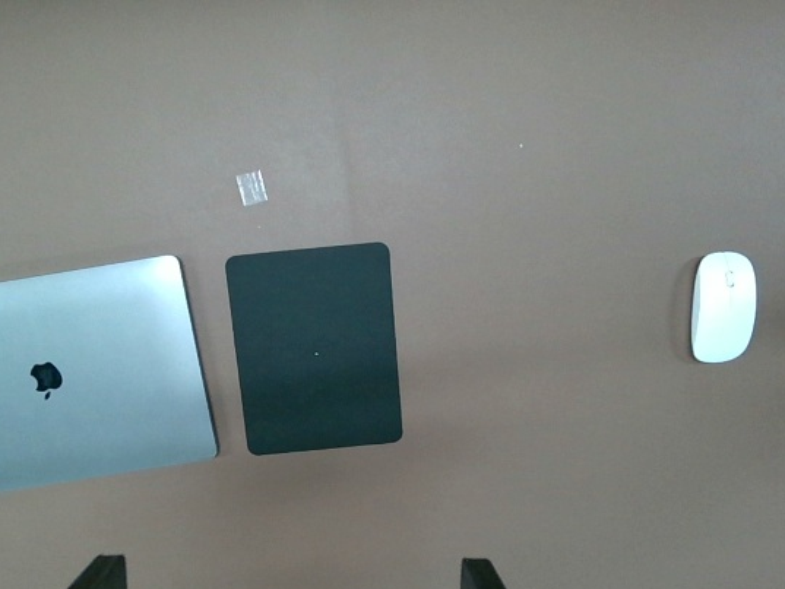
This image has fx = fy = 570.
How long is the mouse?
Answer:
close to 11.2 centimetres
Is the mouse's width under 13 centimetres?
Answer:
Yes.
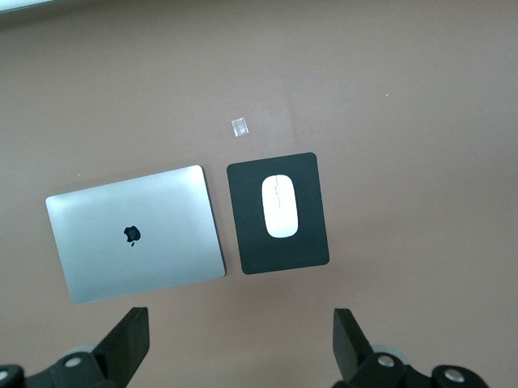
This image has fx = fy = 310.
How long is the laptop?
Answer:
close to 30.4 centimetres
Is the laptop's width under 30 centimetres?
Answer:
Yes.
